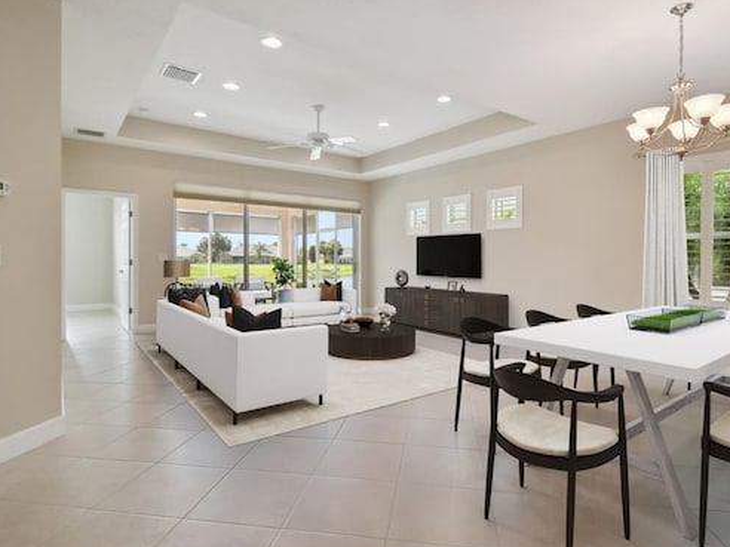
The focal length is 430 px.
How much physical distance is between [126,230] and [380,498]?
6.77 m

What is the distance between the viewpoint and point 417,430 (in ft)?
10.3

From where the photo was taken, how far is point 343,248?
9.40 metres

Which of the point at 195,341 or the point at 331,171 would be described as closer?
the point at 195,341

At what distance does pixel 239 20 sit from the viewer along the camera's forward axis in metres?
3.12

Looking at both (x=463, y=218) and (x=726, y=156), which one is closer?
(x=726, y=156)

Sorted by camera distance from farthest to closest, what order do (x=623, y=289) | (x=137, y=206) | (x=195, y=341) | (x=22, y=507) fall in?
1. (x=137, y=206)
2. (x=623, y=289)
3. (x=195, y=341)
4. (x=22, y=507)

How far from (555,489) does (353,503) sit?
3.60ft

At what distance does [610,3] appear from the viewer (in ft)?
9.18

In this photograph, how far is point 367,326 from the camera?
574cm

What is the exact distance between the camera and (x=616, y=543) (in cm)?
191

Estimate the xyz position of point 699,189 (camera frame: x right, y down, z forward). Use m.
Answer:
(3.75, -0.95, 4.67)

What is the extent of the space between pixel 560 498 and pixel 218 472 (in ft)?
6.23

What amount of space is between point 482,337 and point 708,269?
11.3 ft

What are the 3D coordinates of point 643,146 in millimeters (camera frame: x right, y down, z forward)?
(2123, -973, 3185)

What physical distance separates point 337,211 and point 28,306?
6.62 m

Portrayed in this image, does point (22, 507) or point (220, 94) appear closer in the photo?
point (22, 507)

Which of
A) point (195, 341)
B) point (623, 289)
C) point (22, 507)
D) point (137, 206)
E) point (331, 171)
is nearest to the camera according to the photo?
point (22, 507)

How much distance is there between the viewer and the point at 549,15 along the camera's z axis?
2956 mm

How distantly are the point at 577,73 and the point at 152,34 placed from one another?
3.70 metres

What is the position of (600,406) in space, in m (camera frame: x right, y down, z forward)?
(2.00, 1.13, 3.61)

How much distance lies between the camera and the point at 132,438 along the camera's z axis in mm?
3035

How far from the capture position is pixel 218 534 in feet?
6.59
